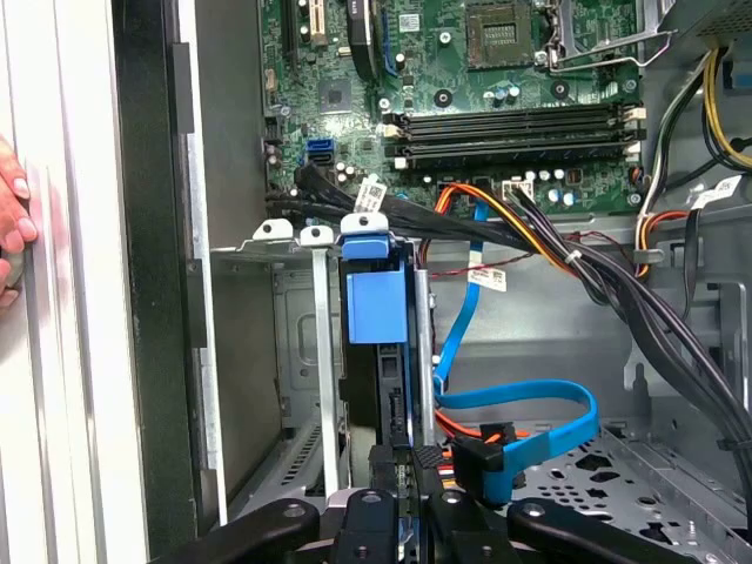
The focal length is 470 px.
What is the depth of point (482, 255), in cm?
26.5
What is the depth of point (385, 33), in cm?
30.0
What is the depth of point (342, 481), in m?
0.183
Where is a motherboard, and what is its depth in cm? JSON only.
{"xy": [424, 94], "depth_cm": 30.7}
